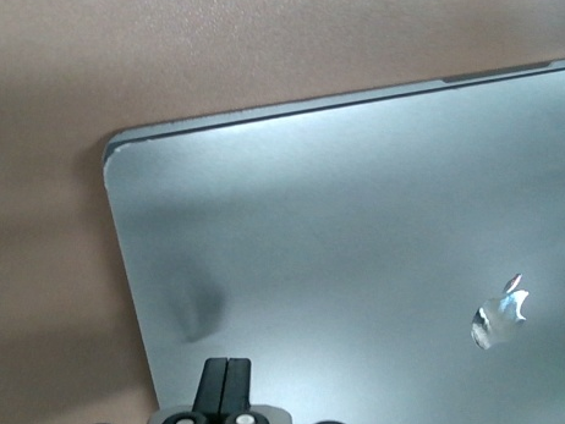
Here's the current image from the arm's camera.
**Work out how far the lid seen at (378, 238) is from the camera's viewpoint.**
Around 19.7 cm.

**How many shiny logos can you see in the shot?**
There is one shiny logo.

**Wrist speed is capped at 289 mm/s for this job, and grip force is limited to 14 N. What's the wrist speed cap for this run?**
289 mm/s

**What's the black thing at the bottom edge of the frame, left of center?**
the gripper's fingers

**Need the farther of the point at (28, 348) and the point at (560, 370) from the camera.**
The point at (560, 370).

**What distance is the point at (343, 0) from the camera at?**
Around 16.0 cm.

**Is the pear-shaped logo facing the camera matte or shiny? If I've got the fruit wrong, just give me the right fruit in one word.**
Apple

